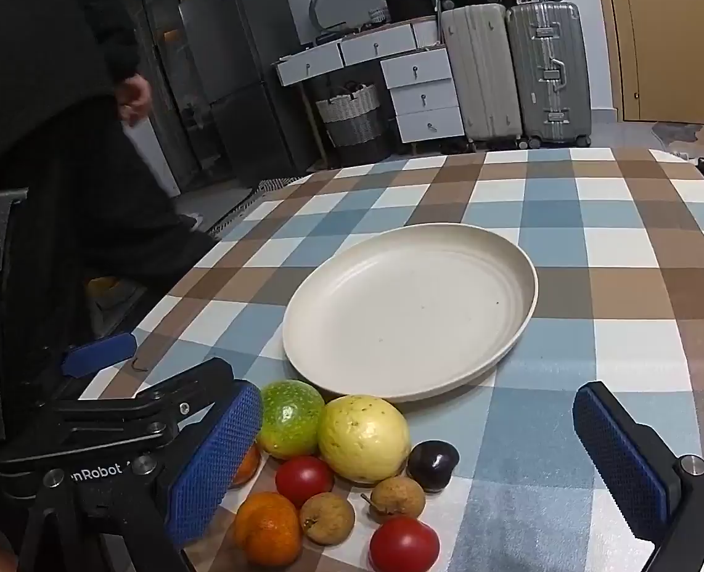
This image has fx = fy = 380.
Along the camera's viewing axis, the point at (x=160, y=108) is 2861mm out.
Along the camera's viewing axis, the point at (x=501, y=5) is 1397mm out.
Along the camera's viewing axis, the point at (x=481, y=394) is 229mm out.
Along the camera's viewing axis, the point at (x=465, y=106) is 1829mm out.
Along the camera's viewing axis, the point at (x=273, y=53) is 2136mm out.
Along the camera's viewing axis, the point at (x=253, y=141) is 2509mm out.
